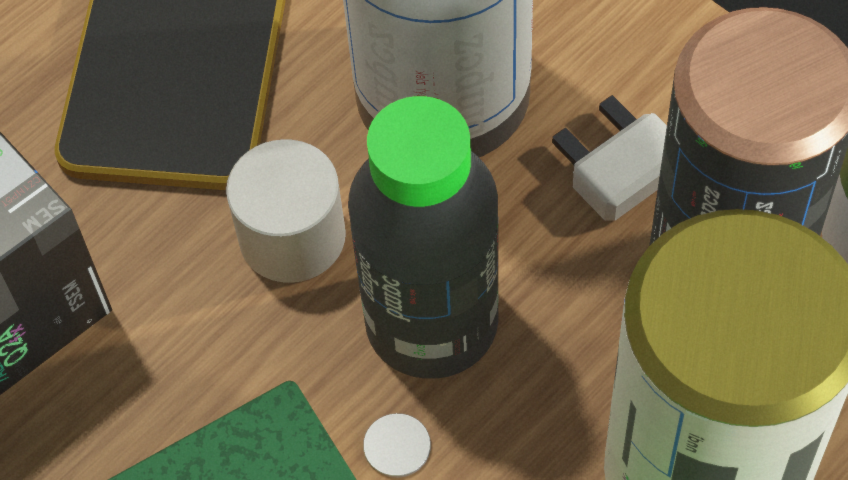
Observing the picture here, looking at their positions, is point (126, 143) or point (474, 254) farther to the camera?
point (126, 143)

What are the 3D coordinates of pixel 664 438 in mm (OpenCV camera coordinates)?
(67, 56, 525)

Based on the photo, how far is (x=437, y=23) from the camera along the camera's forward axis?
600mm

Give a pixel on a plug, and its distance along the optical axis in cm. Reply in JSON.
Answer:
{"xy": [617, 161], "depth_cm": 65.7}

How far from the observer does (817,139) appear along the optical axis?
521 millimetres

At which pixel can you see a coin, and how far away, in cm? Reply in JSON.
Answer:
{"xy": [396, 445], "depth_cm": 62.3}

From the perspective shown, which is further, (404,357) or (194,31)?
(194,31)

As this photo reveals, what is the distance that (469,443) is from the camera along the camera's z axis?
624mm

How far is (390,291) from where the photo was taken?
58.5 centimetres

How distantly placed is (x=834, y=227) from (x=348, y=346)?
0.171 m

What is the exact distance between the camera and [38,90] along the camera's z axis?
69.8cm

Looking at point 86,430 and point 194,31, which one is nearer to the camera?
point 86,430

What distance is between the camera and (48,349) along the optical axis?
0.640 metres

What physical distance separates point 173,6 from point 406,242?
0.191m

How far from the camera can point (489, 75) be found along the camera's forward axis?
634mm

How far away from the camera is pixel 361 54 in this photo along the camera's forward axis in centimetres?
63.9

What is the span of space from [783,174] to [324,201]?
170 millimetres

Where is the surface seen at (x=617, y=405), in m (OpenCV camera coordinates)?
(0.057, 0.049, 0.553)

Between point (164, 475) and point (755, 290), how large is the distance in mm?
195
